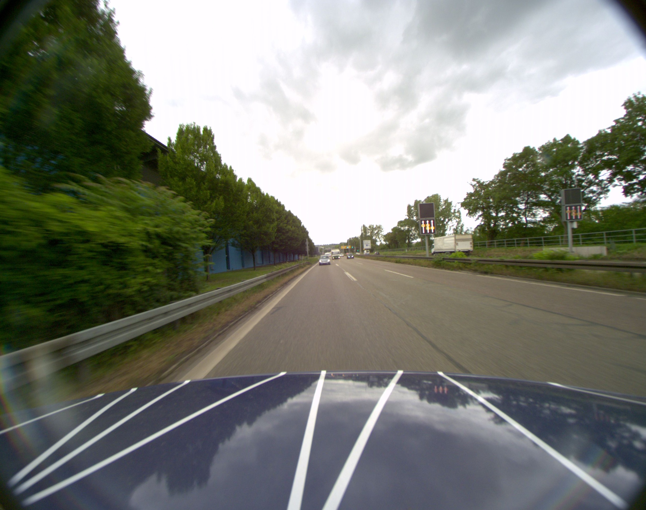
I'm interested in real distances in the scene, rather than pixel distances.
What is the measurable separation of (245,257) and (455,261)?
36113 mm

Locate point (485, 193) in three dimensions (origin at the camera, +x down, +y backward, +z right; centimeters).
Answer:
(-1105, -3900, 2766)

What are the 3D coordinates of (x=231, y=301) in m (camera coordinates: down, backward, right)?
(1.24, -6.41, -2.63)

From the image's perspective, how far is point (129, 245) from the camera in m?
3.53

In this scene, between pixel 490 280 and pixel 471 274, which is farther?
pixel 471 274

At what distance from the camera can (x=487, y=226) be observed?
137 feet

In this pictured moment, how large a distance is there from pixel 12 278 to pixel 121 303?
1523mm

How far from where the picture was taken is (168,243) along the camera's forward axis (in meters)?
4.72

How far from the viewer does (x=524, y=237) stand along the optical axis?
35726 mm

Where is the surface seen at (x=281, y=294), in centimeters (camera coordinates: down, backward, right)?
(164, -994, -187)

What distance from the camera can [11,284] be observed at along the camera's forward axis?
247 centimetres

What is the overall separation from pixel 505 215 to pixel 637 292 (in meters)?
35.1

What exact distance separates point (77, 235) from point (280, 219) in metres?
40.5

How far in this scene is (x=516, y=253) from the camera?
2928 centimetres

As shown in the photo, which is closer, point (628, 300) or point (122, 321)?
point (122, 321)

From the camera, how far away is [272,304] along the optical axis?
8072 mm

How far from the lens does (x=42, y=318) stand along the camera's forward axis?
9.17 ft

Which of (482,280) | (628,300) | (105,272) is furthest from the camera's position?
(482,280)

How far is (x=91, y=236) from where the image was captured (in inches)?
124

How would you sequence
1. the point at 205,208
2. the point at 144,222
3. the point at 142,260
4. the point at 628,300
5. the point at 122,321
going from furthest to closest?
1. the point at 205,208
2. the point at 628,300
3. the point at 144,222
4. the point at 142,260
5. the point at 122,321

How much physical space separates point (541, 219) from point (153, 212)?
4801cm

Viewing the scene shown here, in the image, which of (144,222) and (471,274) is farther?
(471,274)

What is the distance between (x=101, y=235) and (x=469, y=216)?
48.5 metres
